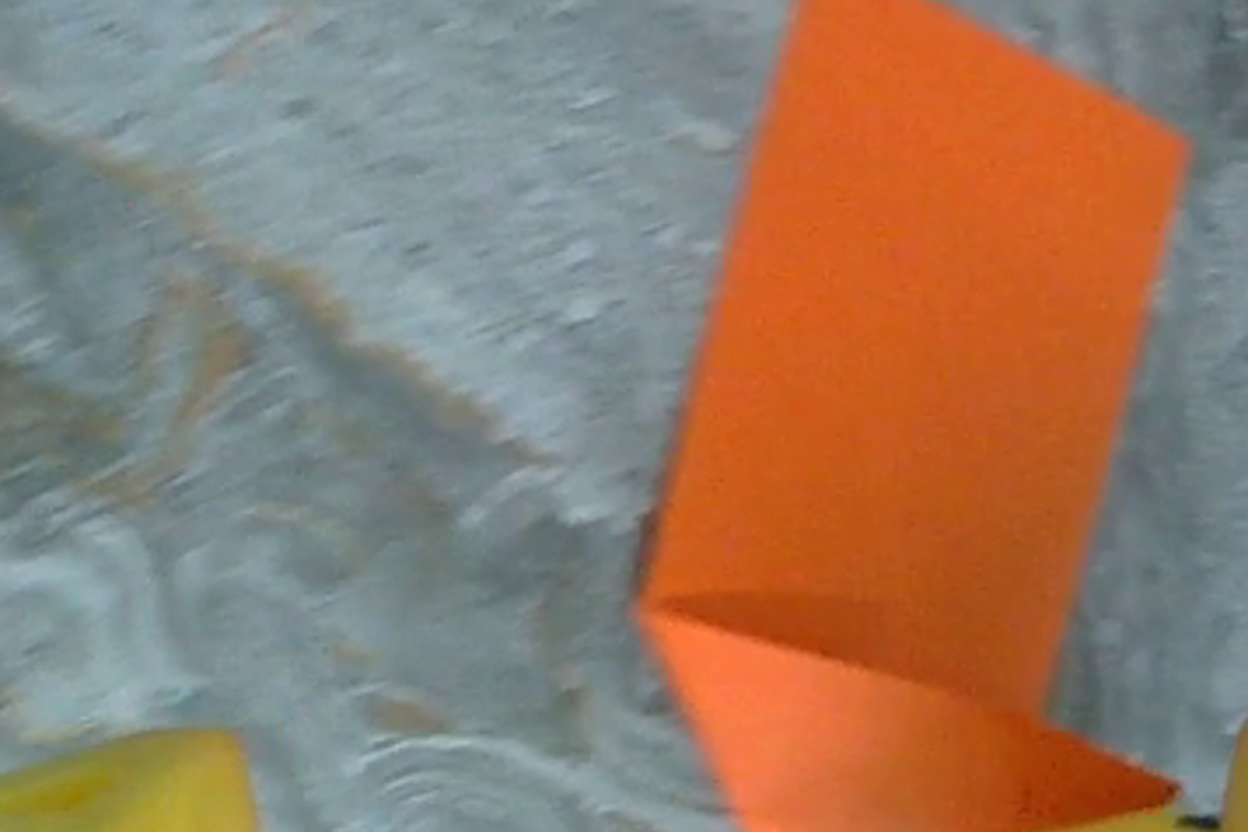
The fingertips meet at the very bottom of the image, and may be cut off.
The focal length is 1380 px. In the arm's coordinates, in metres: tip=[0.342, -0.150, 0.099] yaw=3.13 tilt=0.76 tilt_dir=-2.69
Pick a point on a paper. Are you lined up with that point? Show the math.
Paper: at (924, 337)
Going straight down, the gripper lands at: (261, 518)
Gap right in the picture ≈ 0.109 m
Gap up in the picture ≈ 0.008 m
Picture right, in the arm's axes = (cos(yaw), sin(yaw)) = (cos(3.13), sin(3.13)) = (-1.000, 0.012)
Picture up, in the arm's axes = (-sin(yaw), cos(yaw)) = (-0.012, -1.000)
Move = gap right × picture right + gap up × picture up = 0.109 × (-1.000, 0.012) + 0.008 × (-0.012, -1.000) = (-0.109, -0.007) m
New position = tip + move = (0.342, -0.150) + (-0.109, -0.007) = (0.233, -0.157) m
Distance to move = √((-0.109)² + (-0.007)²) = 0.109 m
Lined up (within 0.02 m)? 0.109 ≥ 0.02, so no
